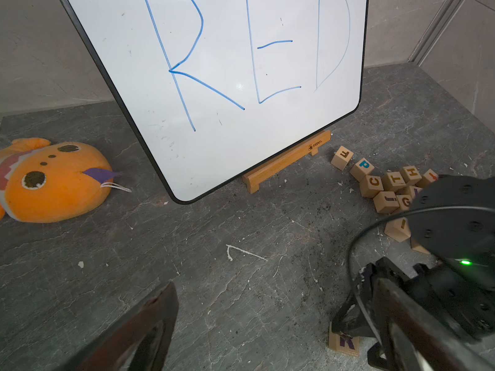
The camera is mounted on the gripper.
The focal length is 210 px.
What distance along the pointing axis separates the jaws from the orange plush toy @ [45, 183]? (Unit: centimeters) Approximately 16.5 cm.
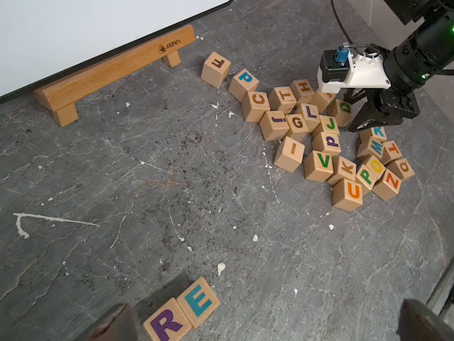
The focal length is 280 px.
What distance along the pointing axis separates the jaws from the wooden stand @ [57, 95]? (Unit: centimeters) Approximately 20.0 cm.
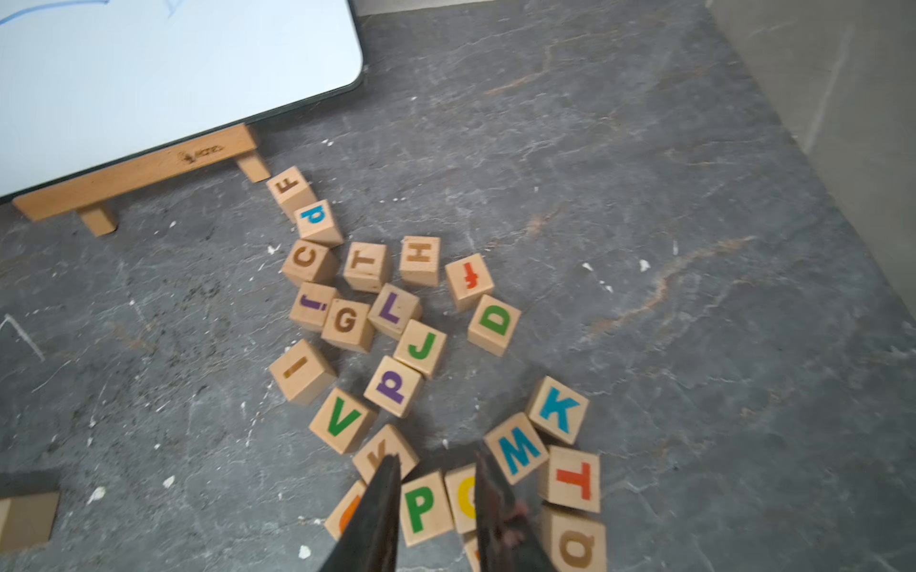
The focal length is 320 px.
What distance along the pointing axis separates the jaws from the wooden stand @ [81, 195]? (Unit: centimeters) Approximately 20.6 cm.
